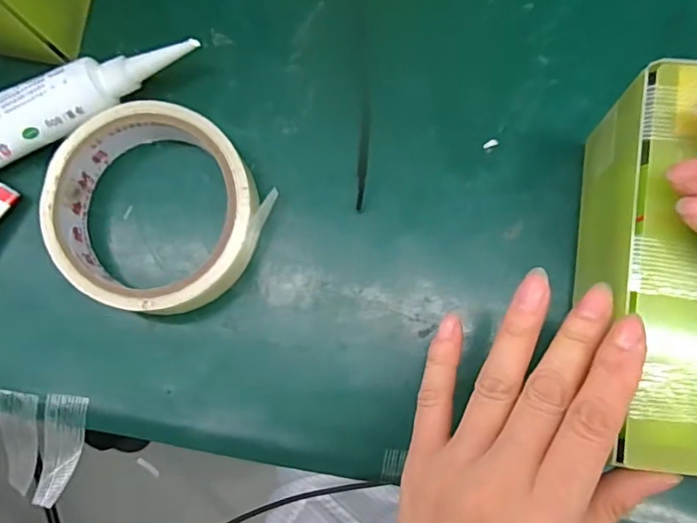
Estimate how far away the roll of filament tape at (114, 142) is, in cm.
25.7
